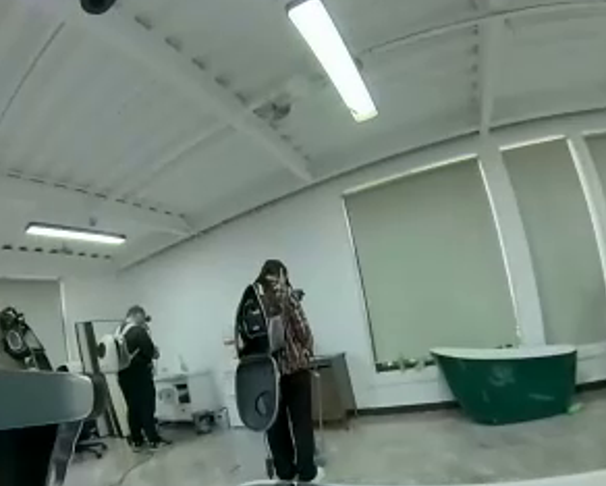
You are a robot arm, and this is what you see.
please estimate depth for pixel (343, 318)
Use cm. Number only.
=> 378.5
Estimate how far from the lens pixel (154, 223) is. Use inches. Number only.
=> 158.9
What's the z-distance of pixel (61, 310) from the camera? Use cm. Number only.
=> 414.6
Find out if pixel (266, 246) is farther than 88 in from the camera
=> yes
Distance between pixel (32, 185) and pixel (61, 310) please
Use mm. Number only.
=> 2475
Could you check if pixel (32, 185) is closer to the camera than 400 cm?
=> yes
